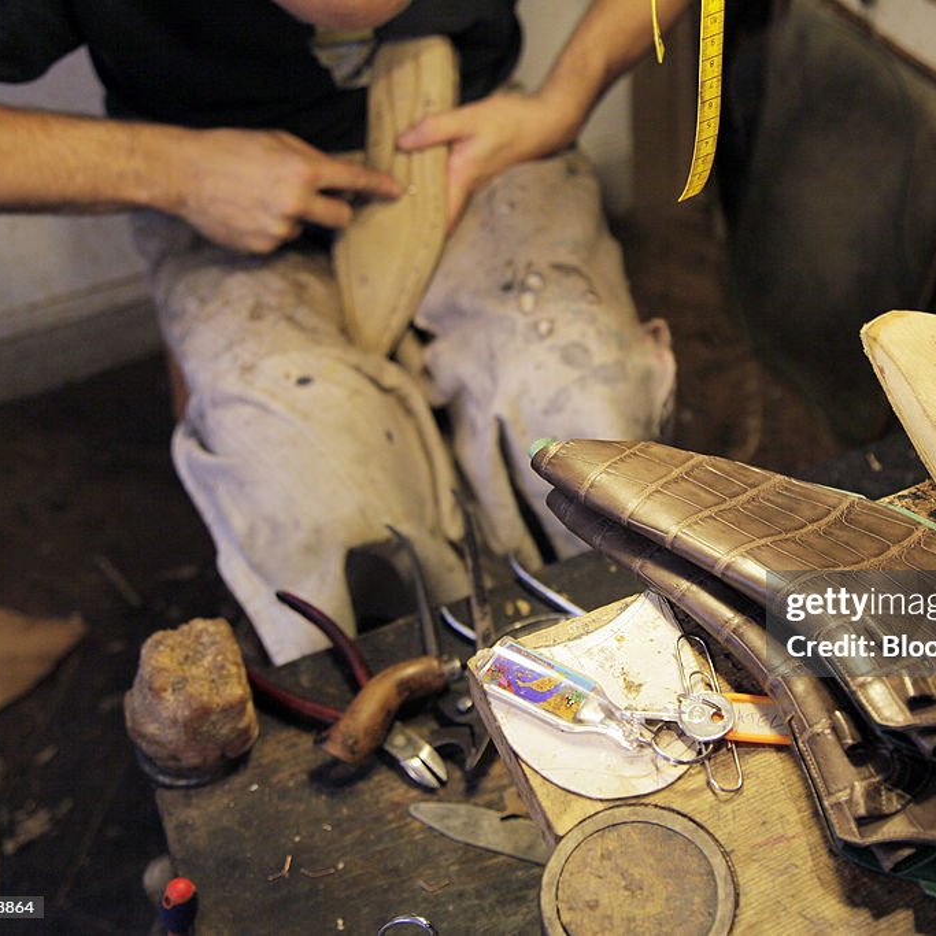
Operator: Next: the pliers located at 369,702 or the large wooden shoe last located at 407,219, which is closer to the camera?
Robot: The pliers is the nearer one.
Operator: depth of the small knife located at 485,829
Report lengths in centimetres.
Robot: Its depth is about 95.8 cm.
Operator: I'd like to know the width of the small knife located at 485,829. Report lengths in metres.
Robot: I'd put it at 0.022 m.
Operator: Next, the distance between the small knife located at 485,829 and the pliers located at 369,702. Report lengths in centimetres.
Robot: That's roughly 10.4 cm.
